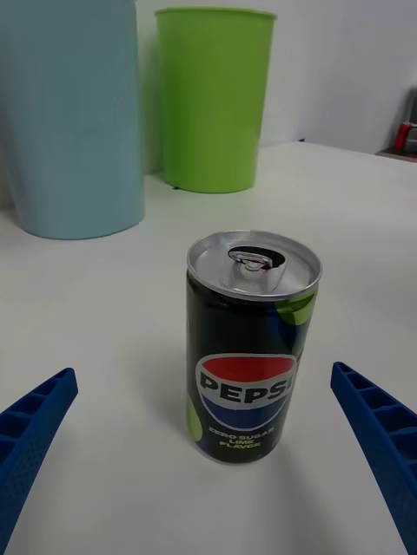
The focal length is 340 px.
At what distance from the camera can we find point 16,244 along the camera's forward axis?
361 mm

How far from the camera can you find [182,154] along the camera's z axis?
1.638 ft

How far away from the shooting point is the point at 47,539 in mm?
141

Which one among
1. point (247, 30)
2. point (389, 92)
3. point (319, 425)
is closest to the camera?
point (319, 425)

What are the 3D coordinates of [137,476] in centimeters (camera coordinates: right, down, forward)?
(-3.3, 9.5, 16.3)

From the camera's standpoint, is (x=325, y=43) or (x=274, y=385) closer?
(x=274, y=385)

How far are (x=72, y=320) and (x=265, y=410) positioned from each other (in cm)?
17.5

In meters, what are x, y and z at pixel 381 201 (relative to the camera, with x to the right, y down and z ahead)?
(0.261, -0.117, 0.508)

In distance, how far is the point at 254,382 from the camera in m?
0.134

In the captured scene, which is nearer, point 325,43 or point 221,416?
point 221,416

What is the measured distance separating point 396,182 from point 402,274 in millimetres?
341

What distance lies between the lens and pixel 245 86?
0.449 m

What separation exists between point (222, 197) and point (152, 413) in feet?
1.224

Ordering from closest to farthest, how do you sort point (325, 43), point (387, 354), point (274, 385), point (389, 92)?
point (274, 385), point (387, 354), point (325, 43), point (389, 92)

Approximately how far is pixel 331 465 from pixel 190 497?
0.071m

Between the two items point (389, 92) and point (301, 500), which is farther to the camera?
point (389, 92)

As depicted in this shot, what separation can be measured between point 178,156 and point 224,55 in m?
0.144

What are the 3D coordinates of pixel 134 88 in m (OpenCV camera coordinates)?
(-0.075, -0.196, 0.349)

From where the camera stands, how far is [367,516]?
0.148 m

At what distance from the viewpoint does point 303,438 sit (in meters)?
0.180

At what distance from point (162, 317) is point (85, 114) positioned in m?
0.206

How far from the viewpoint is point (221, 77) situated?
0.434m

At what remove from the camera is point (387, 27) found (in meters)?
0.956
